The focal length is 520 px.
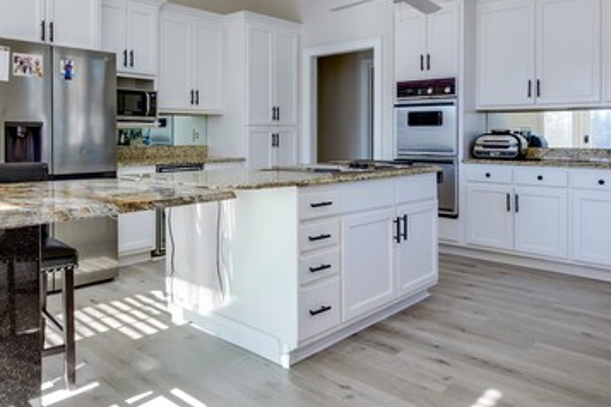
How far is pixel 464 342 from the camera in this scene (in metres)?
3.01

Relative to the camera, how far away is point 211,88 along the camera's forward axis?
546 centimetres

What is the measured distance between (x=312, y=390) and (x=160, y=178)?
1.19 meters

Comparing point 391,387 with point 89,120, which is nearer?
point 391,387

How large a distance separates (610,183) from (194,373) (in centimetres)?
354

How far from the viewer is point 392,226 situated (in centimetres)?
318

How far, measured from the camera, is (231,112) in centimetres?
560

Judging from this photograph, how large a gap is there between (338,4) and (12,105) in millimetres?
3774

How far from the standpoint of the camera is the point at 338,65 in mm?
7612

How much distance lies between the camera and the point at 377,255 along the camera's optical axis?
10.1 ft

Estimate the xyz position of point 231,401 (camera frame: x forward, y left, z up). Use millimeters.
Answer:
(2213, 323, -837)

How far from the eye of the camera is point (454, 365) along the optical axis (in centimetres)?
271

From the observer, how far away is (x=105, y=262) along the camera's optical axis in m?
3.89

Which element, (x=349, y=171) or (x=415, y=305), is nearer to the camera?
(x=349, y=171)

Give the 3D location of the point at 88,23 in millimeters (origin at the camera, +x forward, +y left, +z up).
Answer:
(4022, 1808, 1506)

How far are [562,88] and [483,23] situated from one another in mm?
923

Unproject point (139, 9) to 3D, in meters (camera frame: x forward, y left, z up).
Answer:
(4.57, 1.55, 1.81)

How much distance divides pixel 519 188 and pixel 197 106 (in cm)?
311

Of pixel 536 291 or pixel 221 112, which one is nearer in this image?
pixel 536 291

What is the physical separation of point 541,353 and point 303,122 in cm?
393

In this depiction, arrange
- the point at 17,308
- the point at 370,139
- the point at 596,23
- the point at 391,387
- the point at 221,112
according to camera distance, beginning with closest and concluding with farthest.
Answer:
the point at 17,308 → the point at 391,387 → the point at 596,23 → the point at 221,112 → the point at 370,139

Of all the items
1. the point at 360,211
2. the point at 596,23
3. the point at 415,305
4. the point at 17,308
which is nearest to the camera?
the point at 17,308

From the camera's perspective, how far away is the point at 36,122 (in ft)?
11.5
